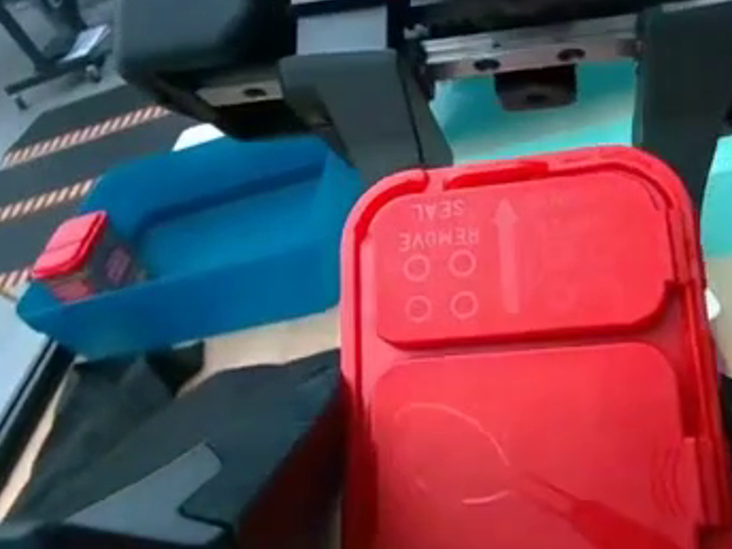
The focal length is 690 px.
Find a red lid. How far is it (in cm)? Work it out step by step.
Position in the image: (541, 539)
Edge pixels: (350, 401), (716, 398)
Span in pixels = √((716 − 350)² + (401 − 398)²) = 366 px
True span ≈ 4.5 cm
Distance = focal length × true span / span in pixels = 690 × 4.5 / 366 = 8.5 cm
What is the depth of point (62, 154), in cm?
330.0
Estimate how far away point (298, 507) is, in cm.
7.1
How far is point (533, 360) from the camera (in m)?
0.083
